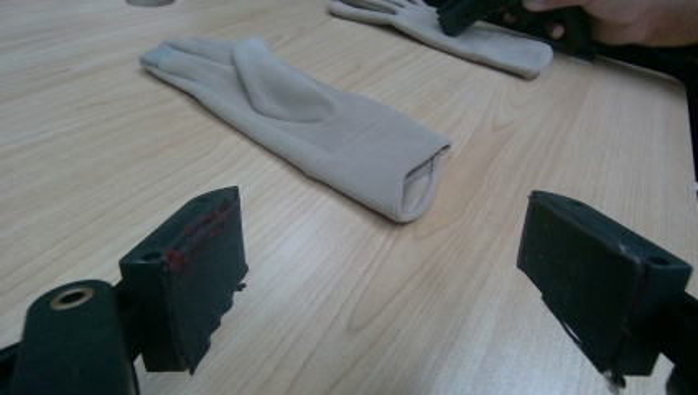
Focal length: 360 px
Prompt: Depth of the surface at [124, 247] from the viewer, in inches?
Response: 6.1 in

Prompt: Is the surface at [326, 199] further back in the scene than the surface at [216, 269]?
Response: Yep

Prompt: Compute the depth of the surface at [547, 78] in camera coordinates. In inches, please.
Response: 13.1 in

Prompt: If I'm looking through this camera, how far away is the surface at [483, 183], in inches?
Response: 8.3 in

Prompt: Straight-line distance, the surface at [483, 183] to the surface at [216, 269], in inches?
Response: 6.8 in

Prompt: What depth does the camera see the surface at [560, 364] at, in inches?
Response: 5.3 in

